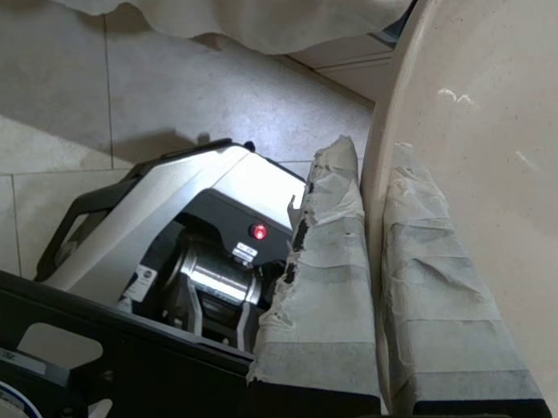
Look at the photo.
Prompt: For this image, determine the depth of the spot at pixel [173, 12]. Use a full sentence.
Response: The spot at pixel [173, 12] appears at a camera distance of 83.1 cm.

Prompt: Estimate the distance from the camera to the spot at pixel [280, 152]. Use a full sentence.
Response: From the lens, the spot at pixel [280, 152] is about 119.8 cm away.

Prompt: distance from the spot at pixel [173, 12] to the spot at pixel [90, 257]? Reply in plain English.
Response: Straight-line distance, the spot at pixel [173, 12] to the spot at pixel [90, 257]: 41.5 cm.

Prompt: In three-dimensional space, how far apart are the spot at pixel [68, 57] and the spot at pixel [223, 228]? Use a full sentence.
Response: The estimated distance from the spot at pixel [223, 228] to the spot at pixel [68, 57] is 46.0 cm.

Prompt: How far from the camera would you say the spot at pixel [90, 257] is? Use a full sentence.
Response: Seen from the camera, the spot at pixel [90, 257] lies at a depth of 87.6 cm.

